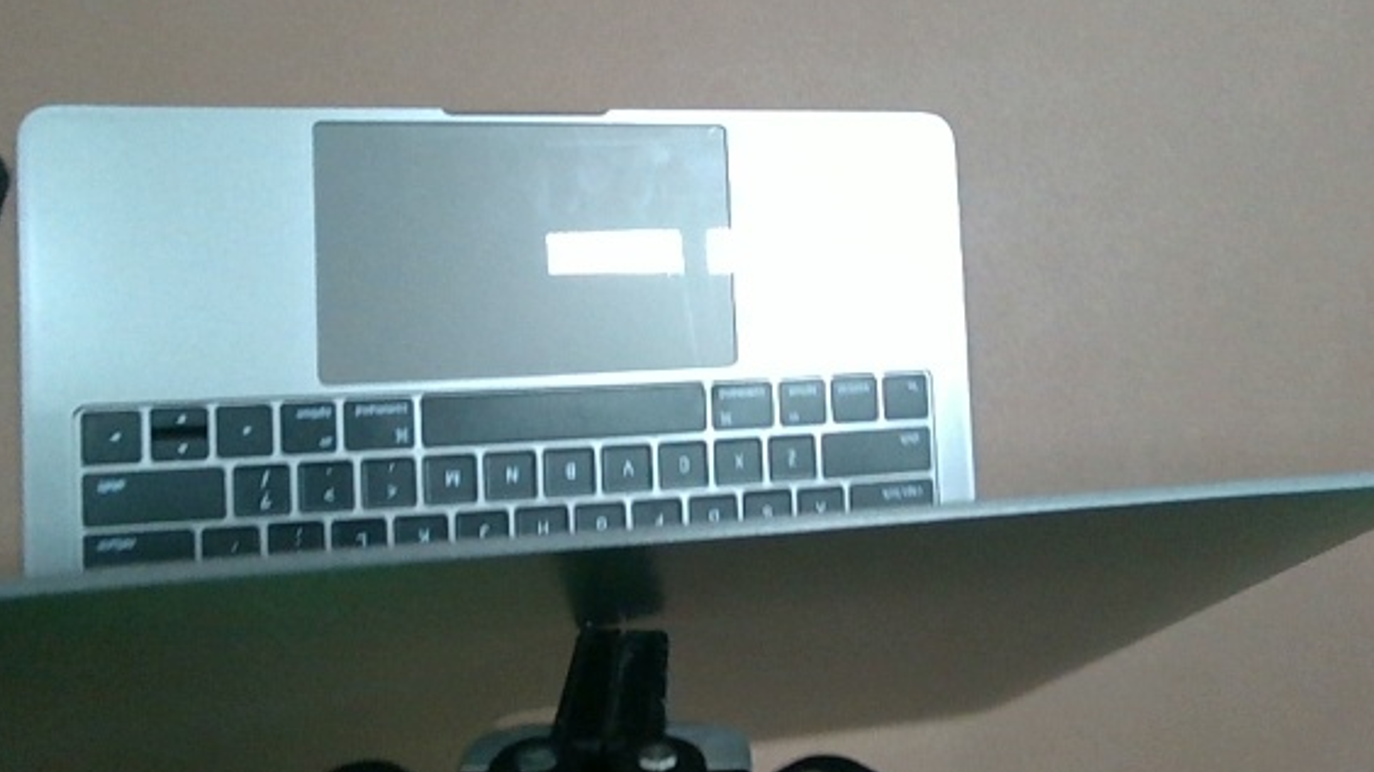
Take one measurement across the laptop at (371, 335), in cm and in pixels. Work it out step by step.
Actual span ≈ 30.2 cm
Opposite edges: (23, 342), (963, 325)
Apparent span = √((963 - 23)² + (342 - 325)²) = 940 px
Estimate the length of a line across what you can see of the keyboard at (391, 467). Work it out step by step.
Actual span ≈ 27.2 cm
Opposite edges: (81, 488), (934, 432)
Apparent span = √((934 - 81)² + (488 - 432)²) = 855 px
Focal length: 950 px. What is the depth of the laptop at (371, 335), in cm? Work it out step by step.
Depth = focal length × actual span / apparent span = 950 × 30.2 / 940 = 30.5 cm
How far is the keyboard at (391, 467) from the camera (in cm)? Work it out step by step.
Depth = focal length × actual span / apparent span = 950 × 27.2 / 855 = 30.2 cm
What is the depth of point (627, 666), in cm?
14.6
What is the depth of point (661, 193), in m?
0.32
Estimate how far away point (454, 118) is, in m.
0.31
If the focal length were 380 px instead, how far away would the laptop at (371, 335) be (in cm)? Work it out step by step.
Depth = focal length × actual span / apparent span = 380 × 30.2 / 940 = 12.2 cm
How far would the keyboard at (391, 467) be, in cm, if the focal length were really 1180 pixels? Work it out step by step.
Depth = focal length × actual span / apparent span = 1180 × 27.2 / 855 = 37.5 cm
